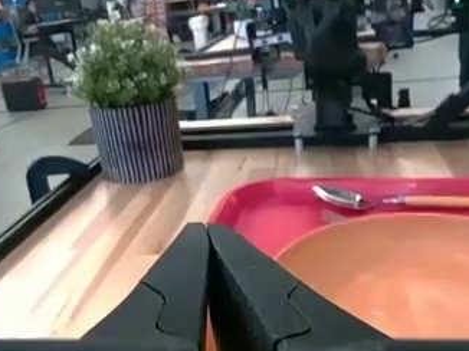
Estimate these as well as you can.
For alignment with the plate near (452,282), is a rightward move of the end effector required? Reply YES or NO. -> YES
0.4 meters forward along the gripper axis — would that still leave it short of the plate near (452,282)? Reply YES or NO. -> NO
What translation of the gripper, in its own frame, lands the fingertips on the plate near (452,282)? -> right 0.221 meters, down 0.163 meters and forward 0.225 meters
